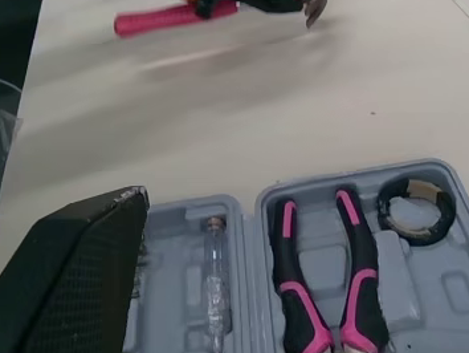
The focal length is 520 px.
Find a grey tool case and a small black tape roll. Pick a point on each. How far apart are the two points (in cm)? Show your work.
Grey tool case: pixel (461, 323), depth ≈ 25.7 cm
Small black tape roll: pixel (408, 189), depth ≈ 30.9 cm
Offset across the image ≈ 6.4 cm
Depth offset = 30.9 - 25.7 = 5.2 cm
Distance = √(offset across the image² + depth offset²) = √(6.4² + 5.2²) = 8.2 cm
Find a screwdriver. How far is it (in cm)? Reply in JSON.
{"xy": [213, 242], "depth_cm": 30.6}
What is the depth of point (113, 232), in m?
0.083
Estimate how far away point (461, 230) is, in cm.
28.5
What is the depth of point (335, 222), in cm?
30.6
